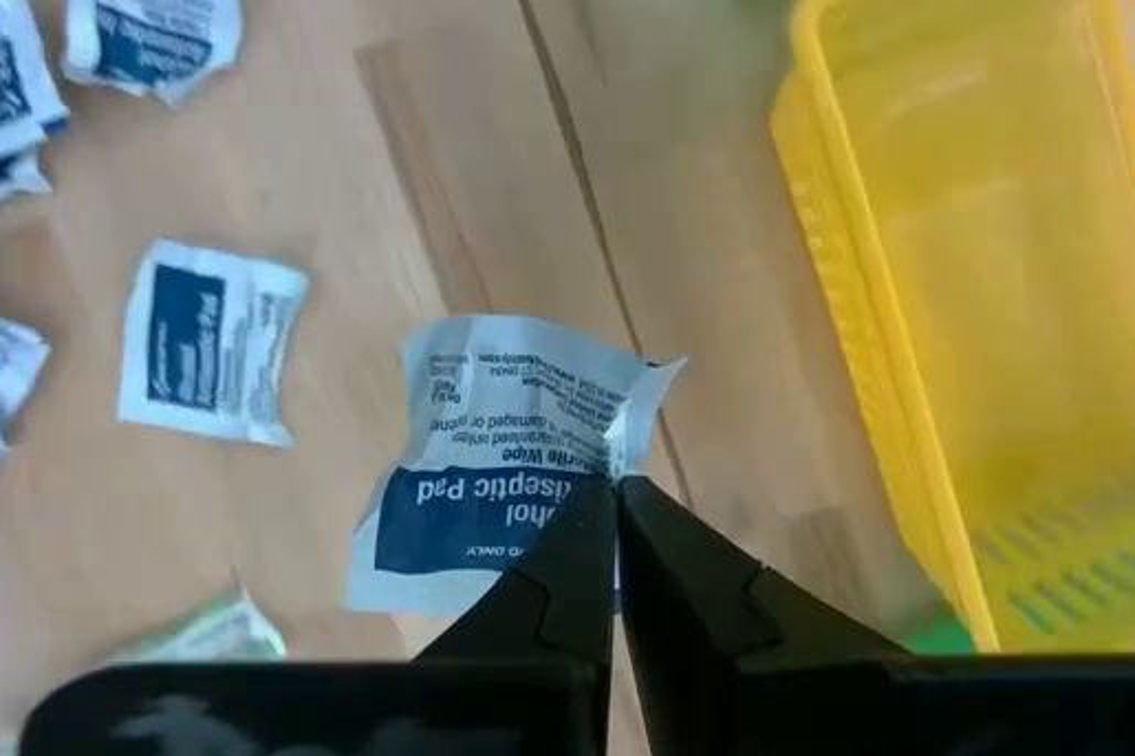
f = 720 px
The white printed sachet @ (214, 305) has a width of 4.1 centimetres.
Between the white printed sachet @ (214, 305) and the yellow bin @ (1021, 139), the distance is 21.2 centimetres.
